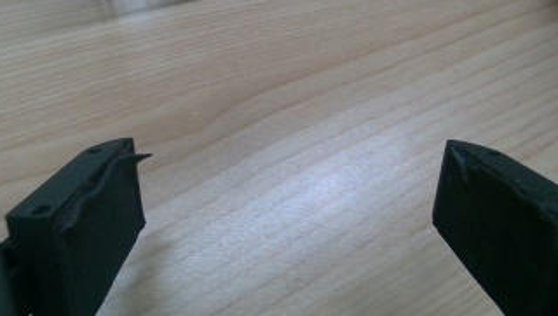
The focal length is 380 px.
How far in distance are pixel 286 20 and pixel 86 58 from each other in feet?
0.295

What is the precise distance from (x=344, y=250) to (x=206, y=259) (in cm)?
4.5

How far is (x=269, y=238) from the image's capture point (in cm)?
12.3

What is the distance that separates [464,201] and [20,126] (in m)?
0.142

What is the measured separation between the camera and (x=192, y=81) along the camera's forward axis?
0.151 meters

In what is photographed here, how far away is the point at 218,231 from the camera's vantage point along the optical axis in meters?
0.121

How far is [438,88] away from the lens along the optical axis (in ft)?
0.560

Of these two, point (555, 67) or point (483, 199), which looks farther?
point (555, 67)

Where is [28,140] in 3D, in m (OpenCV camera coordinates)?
(-0.087, -0.006, 0.127)

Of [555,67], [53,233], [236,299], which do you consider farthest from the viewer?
[555,67]

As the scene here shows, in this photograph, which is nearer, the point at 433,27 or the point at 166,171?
the point at 166,171

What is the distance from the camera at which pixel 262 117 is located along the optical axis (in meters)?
0.147

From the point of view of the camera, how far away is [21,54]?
0.475 ft

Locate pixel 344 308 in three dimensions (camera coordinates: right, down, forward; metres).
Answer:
(0.020, 0.046, 0.115)

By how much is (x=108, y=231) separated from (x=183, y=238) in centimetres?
4.2

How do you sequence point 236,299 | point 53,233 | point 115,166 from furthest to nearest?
point 236,299
point 115,166
point 53,233

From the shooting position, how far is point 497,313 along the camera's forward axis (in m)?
0.122

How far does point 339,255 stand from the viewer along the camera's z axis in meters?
0.124

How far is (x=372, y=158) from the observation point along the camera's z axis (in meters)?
0.146

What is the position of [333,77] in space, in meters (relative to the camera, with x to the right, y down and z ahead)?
(0.023, -0.034, 0.164)

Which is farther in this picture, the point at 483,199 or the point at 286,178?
the point at 286,178

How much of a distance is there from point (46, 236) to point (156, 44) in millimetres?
115

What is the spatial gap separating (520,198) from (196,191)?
9.2cm
